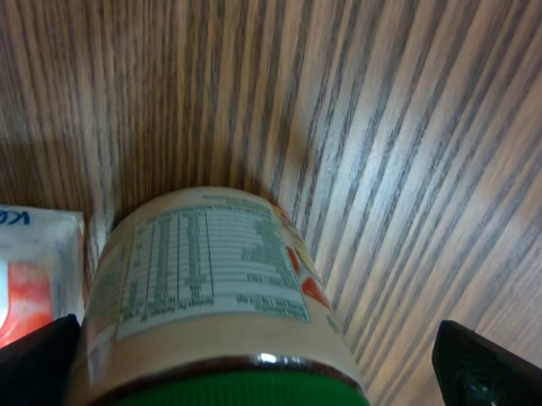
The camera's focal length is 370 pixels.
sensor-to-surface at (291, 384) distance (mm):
62
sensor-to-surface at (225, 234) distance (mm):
89
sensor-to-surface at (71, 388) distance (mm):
67
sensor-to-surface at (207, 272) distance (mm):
77
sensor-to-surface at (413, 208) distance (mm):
133
